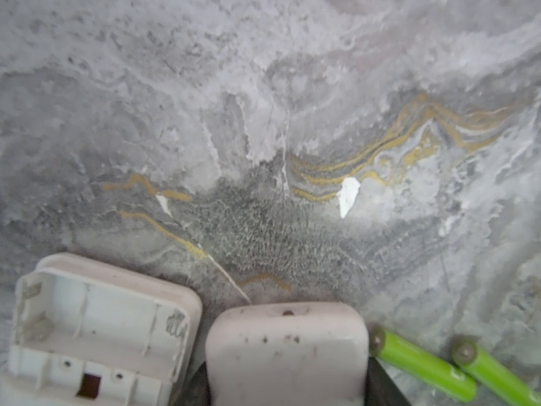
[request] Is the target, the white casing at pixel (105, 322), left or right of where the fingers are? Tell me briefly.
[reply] Left!
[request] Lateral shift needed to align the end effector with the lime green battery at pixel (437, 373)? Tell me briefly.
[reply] 5.7 centimeters right.
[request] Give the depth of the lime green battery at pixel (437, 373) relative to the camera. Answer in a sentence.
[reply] I'd say 9.3 centimeters.
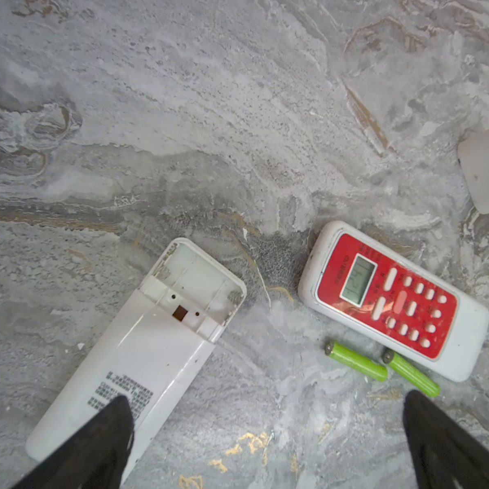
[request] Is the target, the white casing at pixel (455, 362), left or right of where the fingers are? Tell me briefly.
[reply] Right!
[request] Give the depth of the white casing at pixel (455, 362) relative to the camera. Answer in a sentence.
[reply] I'd say 18.3 centimeters.
